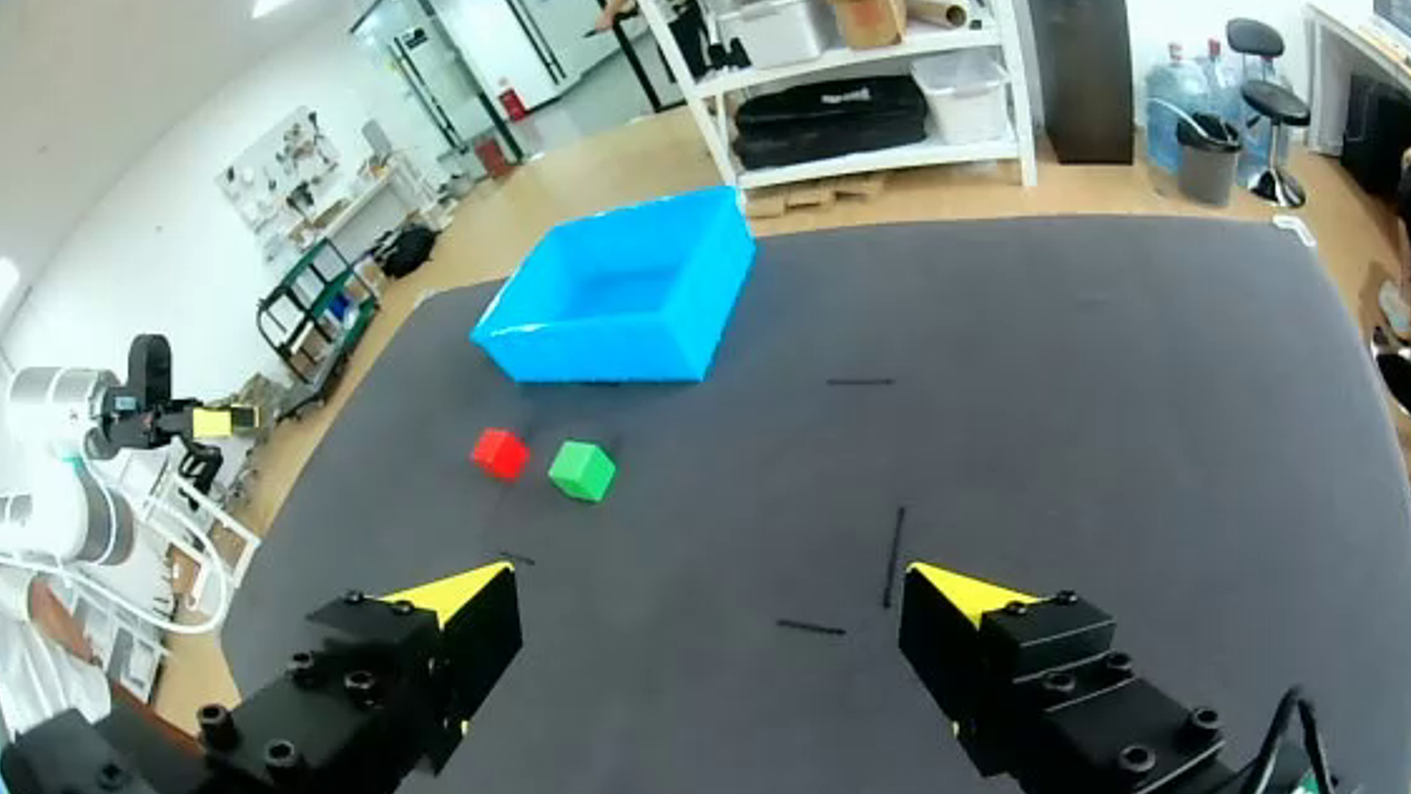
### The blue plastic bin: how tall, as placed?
72mm

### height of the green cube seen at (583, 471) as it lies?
28mm

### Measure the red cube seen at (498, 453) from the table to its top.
28mm

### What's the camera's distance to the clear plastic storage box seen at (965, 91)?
1397mm

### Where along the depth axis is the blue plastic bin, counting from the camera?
519mm

